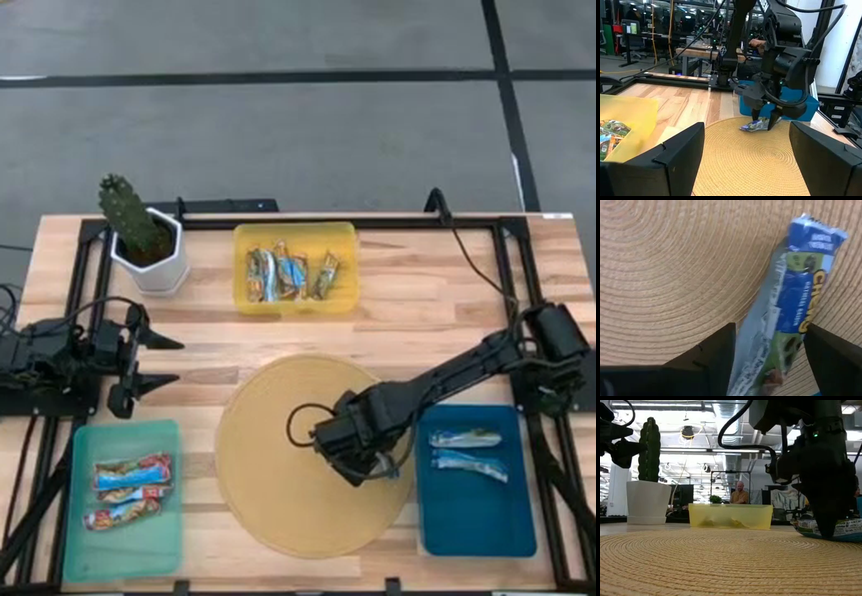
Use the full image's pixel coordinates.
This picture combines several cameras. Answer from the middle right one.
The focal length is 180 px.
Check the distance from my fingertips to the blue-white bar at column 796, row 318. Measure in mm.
33 mm

